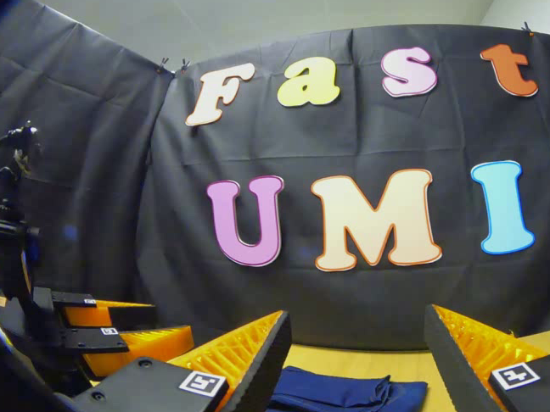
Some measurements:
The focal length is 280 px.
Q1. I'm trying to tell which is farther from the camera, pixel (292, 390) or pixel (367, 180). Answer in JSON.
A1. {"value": "pixel (367, 180)"}

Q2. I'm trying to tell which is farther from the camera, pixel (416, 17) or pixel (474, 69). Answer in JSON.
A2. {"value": "pixel (416, 17)"}

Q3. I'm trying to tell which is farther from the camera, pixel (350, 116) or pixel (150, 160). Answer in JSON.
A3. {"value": "pixel (150, 160)"}

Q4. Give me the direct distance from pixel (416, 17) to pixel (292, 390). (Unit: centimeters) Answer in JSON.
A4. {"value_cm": 292.3}

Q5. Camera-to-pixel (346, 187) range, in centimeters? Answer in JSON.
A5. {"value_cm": 75.8}

